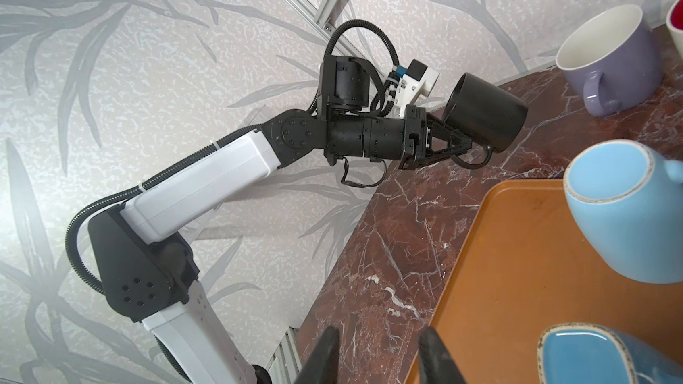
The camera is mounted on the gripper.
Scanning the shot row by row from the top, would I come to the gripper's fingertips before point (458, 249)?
no
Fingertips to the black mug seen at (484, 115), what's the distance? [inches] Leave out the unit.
13.7
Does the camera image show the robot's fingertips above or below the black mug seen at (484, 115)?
below
